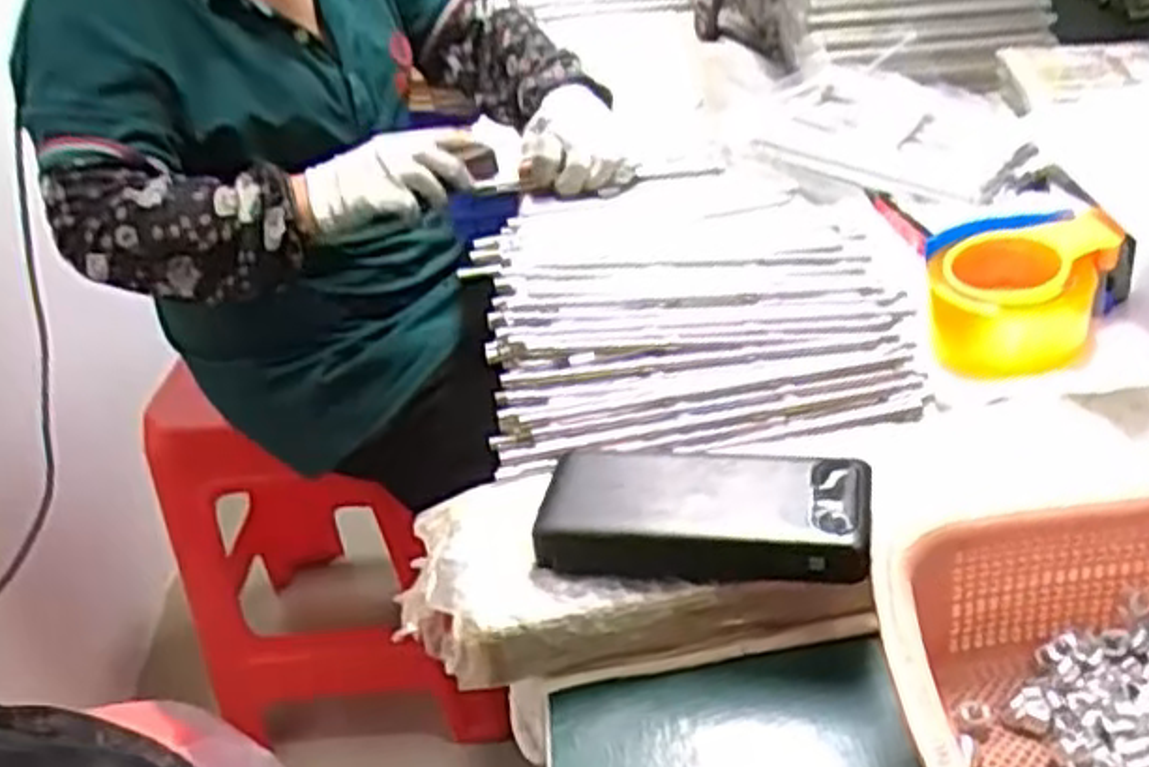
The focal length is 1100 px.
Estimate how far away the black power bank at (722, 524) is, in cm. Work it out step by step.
Endpoints: (537, 513), (870, 524)
Physical size ≈ 15.7 cm
Apparent size = sqrt((870 - 537)^2 + (524 - 513)^2) = 333 px
Distance = focal length * physical size / apparent size = 1100 * 15.7 / 333 = 51.9 cm
